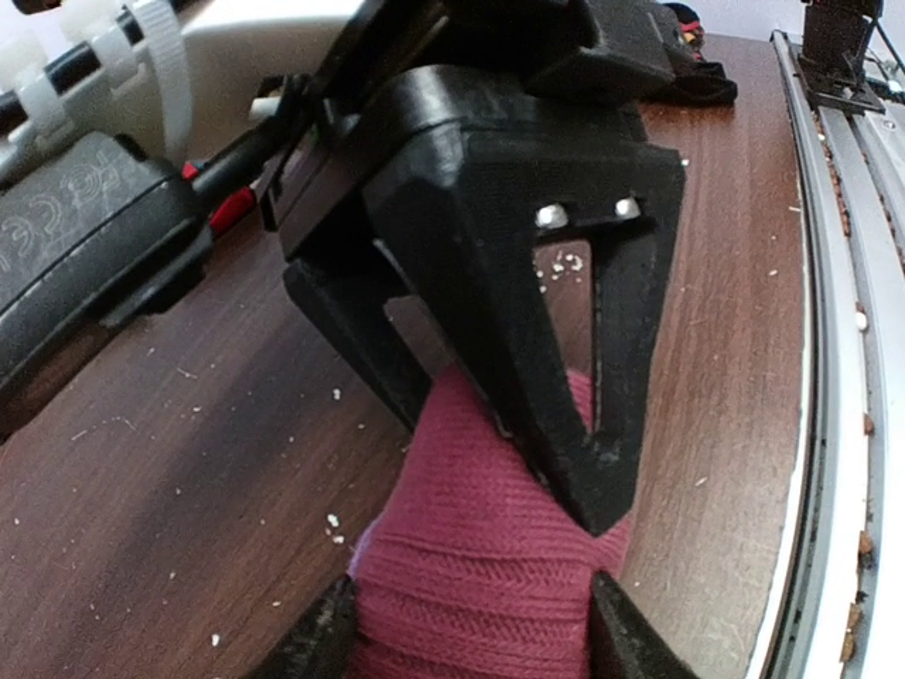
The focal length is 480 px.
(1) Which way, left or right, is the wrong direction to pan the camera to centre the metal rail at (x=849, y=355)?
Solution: Left.
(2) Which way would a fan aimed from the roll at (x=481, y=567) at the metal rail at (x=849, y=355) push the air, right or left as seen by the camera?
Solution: Right.
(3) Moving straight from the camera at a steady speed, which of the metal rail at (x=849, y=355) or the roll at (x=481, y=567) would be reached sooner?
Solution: The roll.
